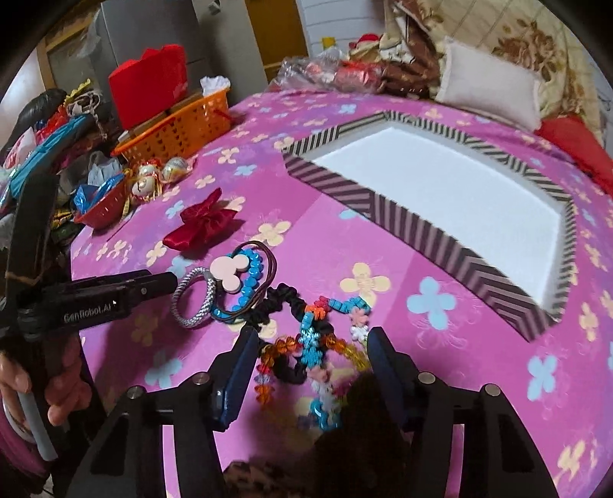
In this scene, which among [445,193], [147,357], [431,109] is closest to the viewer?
[147,357]

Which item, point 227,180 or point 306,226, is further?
point 227,180

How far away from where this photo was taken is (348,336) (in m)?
0.154

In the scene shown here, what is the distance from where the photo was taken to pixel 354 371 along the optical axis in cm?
13.9

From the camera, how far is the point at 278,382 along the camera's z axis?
143 mm

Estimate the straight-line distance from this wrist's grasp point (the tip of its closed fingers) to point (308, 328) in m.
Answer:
0.010

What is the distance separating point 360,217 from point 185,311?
0.187m

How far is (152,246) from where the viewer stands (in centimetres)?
26.5

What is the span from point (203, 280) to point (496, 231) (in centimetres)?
29.5

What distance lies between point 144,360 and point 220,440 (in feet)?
0.348

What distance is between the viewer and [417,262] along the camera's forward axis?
0.179 m

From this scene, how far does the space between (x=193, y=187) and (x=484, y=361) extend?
43.5cm

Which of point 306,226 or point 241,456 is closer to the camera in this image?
point 241,456

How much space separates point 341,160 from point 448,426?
0.314 m

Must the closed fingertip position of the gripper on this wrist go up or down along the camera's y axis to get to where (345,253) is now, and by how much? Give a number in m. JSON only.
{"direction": "up", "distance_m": 0.052}

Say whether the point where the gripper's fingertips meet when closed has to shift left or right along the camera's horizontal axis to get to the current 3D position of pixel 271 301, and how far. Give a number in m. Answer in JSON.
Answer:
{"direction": "left", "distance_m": 0.028}

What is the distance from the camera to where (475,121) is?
0.352m

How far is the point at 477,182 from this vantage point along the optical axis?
0.742 feet

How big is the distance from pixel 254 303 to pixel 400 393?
0.427ft

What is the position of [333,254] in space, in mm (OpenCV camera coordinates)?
(21, -15, 199)

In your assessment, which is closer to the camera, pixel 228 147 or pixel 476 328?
pixel 476 328

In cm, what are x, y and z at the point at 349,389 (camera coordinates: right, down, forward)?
(2.4, 7.0, 12.6)

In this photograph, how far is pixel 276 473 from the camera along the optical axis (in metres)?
0.096

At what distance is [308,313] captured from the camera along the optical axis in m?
0.145

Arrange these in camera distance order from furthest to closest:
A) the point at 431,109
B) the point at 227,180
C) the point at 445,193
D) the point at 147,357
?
the point at 431,109, the point at 227,180, the point at 445,193, the point at 147,357

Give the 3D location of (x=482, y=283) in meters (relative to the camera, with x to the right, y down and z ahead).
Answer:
(0.124, 0.008, 0.135)

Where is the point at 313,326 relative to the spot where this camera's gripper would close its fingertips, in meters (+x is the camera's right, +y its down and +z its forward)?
(0.002, -0.003, 0.016)
